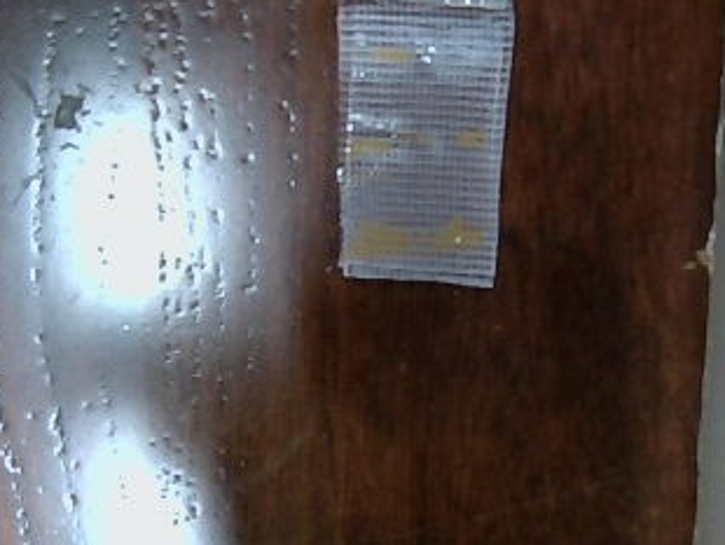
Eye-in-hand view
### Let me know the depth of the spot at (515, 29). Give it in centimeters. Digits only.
20.7

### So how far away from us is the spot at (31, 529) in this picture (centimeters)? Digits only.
23.6

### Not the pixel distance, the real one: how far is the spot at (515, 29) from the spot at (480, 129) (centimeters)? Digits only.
2.0

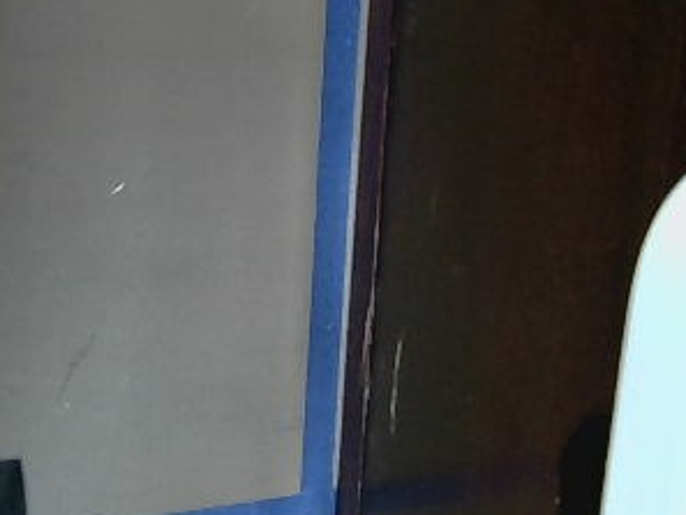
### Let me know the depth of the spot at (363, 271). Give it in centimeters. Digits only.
29.1

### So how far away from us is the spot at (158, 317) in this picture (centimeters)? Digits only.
28.0

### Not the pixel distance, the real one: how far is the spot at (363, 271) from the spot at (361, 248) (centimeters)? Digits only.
0.6

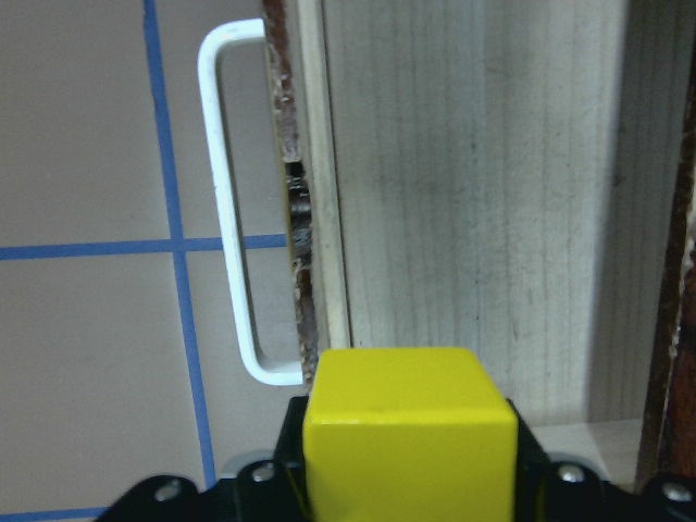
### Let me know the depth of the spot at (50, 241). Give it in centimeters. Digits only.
38.2

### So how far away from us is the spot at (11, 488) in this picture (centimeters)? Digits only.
43.4

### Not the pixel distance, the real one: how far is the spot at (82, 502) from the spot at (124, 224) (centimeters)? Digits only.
25.6

